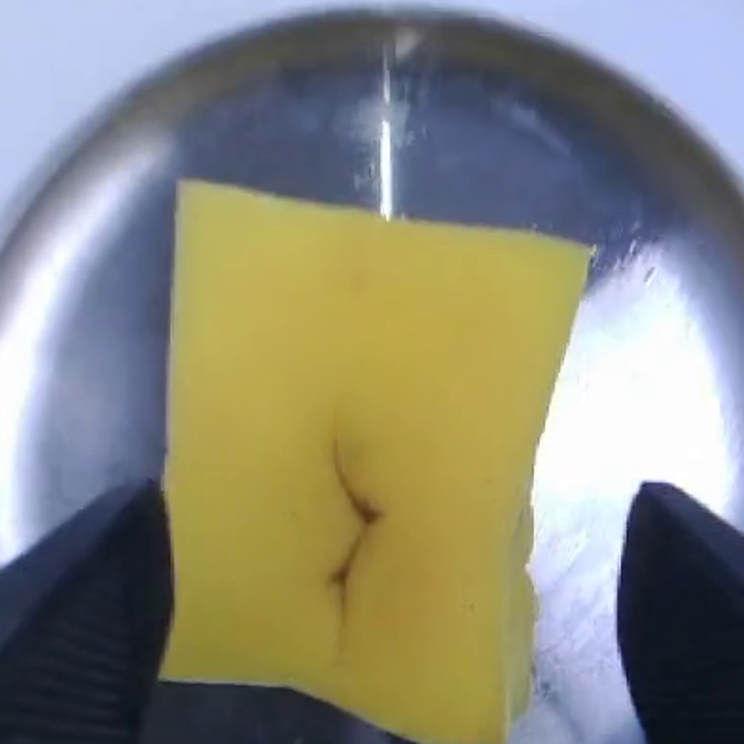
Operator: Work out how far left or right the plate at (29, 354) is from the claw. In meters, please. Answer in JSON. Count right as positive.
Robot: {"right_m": -0.110}
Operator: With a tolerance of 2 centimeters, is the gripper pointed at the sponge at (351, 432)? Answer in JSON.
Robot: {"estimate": false}
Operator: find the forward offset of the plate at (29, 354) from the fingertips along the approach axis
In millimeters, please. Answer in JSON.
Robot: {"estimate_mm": 171}
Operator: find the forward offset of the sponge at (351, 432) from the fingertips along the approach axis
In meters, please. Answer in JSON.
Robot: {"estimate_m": 0.114}
